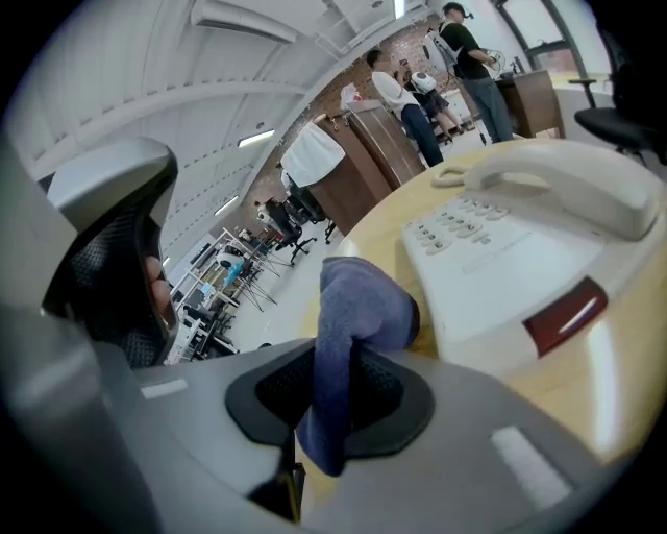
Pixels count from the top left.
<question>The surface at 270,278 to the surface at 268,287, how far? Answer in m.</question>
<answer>0.29</answer>
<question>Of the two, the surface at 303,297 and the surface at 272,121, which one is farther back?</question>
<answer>surface at 272,121</answer>
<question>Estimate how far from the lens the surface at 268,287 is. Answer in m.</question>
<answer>2.97</answer>
